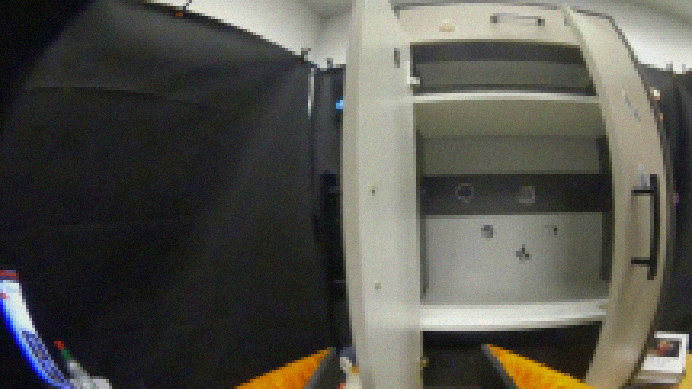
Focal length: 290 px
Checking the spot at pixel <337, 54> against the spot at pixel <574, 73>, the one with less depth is the spot at pixel <574, 73>.
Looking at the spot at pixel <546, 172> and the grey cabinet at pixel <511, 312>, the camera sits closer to the grey cabinet at pixel <511, 312>.
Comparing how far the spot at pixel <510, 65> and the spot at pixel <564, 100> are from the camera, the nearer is the spot at pixel <564, 100>.
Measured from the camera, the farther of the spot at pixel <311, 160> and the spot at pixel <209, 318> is the spot at pixel <311, 160>.
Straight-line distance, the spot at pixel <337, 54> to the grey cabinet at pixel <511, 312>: 190.0 centimeters.
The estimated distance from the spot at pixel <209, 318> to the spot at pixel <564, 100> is 109.8 centimeters.
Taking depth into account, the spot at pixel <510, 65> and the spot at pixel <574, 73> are 17.2 centimeters apart.
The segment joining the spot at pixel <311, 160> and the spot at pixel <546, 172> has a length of 89.6 centimeters.
